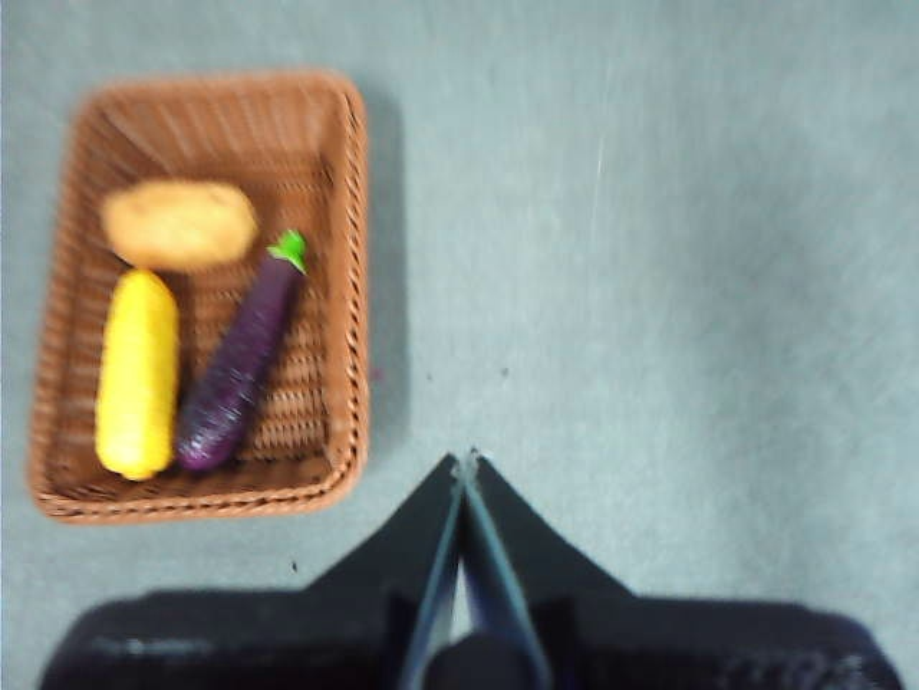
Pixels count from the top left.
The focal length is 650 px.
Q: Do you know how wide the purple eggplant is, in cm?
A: roughly 3.6 cm
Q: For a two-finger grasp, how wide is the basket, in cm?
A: roughly 19.1 cm
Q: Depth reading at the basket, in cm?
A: roughly 40.8 cm
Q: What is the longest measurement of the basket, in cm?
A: roughly 28.9 cm
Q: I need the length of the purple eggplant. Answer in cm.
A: roughly 17.3 cm
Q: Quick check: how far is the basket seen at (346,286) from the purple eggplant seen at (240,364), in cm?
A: roughly 8.2 cm
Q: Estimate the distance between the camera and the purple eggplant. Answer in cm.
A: roughly 40.8 cm
